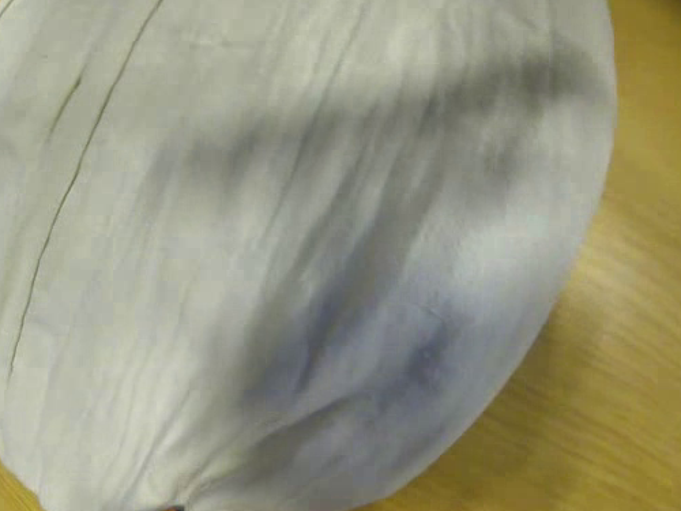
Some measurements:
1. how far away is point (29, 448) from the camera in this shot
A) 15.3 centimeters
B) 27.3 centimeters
A)
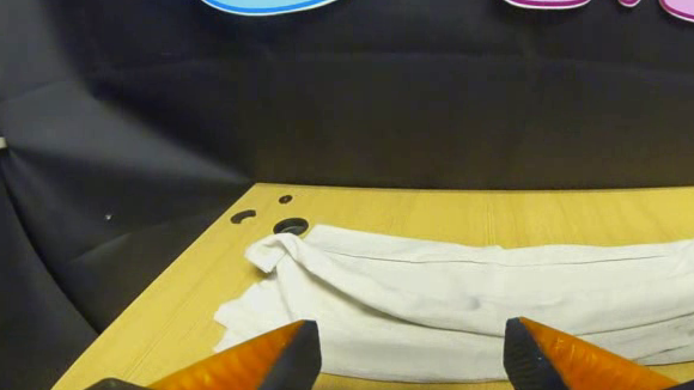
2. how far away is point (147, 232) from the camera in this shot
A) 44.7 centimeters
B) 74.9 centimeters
B)
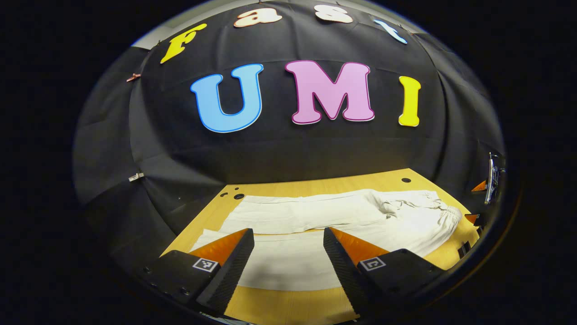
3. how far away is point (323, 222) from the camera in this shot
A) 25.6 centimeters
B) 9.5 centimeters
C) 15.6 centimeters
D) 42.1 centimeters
D)
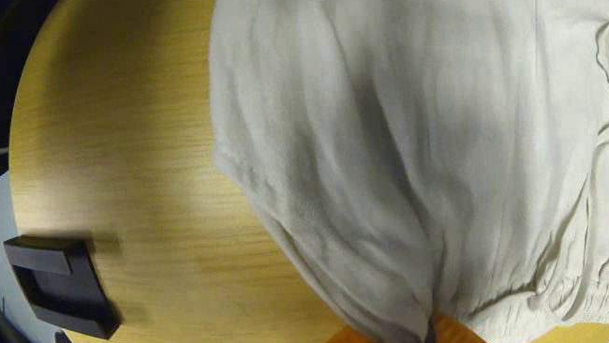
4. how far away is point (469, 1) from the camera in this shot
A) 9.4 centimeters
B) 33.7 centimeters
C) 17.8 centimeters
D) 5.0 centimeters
A)
